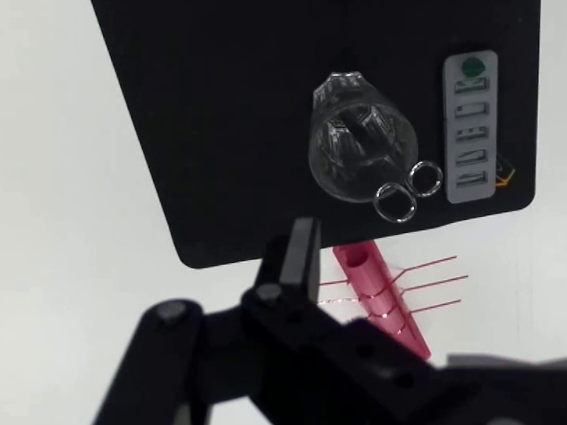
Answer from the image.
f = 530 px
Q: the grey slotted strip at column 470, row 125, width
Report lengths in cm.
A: Around 5.1cm across.
